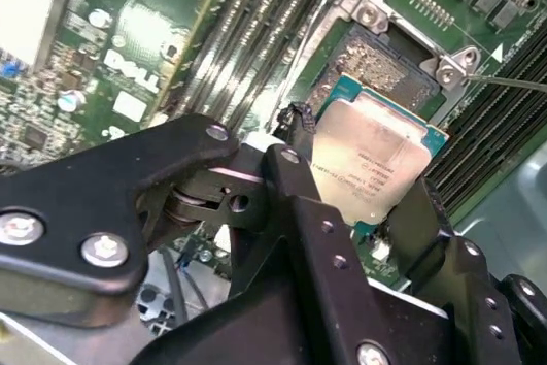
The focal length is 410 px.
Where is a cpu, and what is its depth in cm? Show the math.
Position in the image: (376, 160)
Opposite edges: (315, 126), (410, 186)
Size in the image = √((410 − 315)² + (186 − 126)²) = 112 px
Actual size ≈ 4.3 cm
Depth = focal length × actual size ÷ size in the image = 410 × 4.3 ÷ 112 = 15.7 cm
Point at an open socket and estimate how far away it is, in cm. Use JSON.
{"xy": [376, 57], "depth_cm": 19.0}
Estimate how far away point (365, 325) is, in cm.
6.9
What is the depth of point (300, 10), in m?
0.180
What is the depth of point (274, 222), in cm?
9.7
